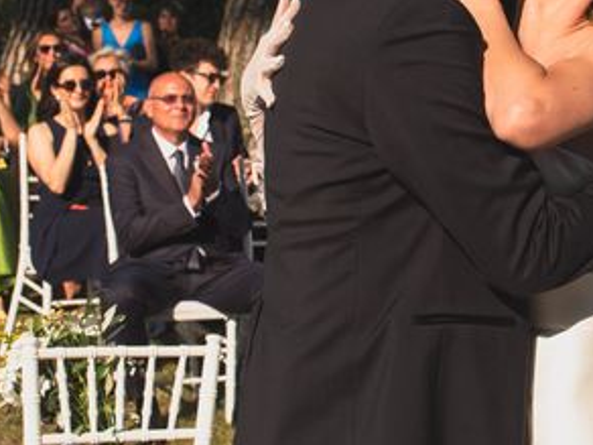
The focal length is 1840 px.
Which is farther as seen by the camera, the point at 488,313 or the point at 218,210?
the point at 218,210

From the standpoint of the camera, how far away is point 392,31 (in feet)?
8.53

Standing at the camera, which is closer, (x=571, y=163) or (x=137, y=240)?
(x=571, y=163)

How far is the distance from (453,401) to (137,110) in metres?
8.13

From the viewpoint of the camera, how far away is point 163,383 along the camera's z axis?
933 centimetres

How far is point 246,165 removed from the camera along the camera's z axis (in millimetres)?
10116

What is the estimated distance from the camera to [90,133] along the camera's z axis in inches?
396

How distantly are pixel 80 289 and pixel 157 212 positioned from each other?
1776 mm

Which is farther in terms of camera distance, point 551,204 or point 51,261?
point 51,261

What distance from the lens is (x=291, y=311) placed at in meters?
2.78

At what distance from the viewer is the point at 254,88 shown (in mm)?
2908

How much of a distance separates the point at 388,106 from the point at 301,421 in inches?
19.9

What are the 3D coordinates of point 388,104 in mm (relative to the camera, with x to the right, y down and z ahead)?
(130, -166, 2587)

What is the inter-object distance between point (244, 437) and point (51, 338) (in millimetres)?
3961

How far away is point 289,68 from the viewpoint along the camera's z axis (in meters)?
2.77

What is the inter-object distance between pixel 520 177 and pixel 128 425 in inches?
200

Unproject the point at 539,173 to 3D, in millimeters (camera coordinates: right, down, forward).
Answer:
(359, -72, 2719)

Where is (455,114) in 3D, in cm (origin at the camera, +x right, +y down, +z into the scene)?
(22, -15, 256)

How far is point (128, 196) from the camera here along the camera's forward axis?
8.62 m

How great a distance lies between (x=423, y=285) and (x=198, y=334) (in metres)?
6.37

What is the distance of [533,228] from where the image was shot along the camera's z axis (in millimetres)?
2612
